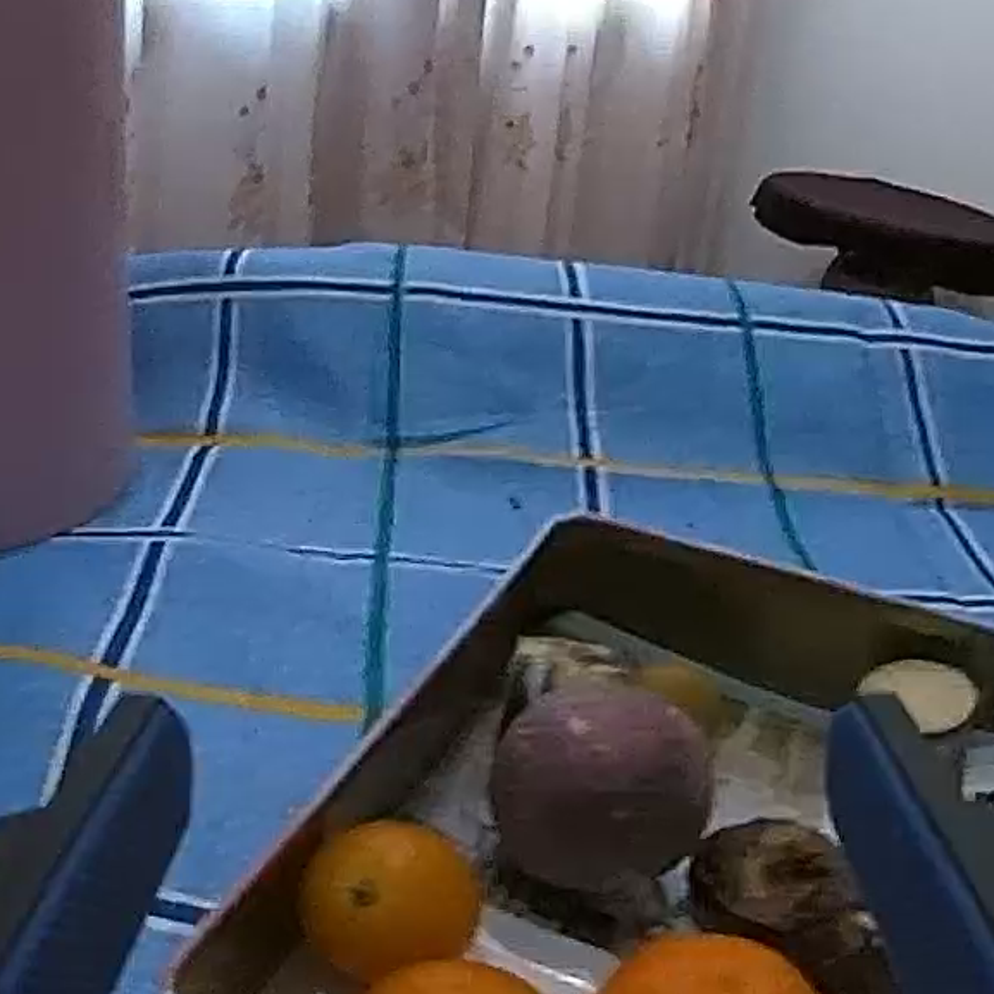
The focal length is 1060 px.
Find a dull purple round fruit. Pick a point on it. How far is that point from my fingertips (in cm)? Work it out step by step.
Where the fingertips would meet: at (501, 710), depth ≈ 13.1 cm
Dull purple round fruit: at (605, 777), depth ≈ 20.9 cm
Ahead = object depth − fingertip depth = 20.9 − 13.1 = 7.8 cm
Right of the fingertips ≈ 2.1 cm
Down from the fingertips ≈ 3.6 cm
Straight-line distance = √(ahead² + right² + down²) = √(7.8² + 2.1² + 3.6²) = 8.8 cm
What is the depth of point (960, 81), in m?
2.311
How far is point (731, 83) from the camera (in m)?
2.408
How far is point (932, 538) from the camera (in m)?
0.403
